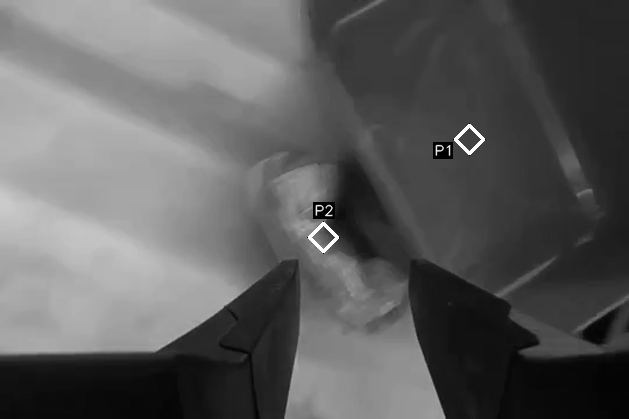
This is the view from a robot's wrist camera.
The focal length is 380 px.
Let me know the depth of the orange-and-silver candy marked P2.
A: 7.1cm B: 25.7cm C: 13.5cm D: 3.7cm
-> C
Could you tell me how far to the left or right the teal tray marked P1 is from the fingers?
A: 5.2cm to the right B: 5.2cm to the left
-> A
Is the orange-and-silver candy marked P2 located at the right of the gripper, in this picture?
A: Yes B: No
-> B
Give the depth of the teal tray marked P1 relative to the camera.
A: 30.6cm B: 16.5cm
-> B
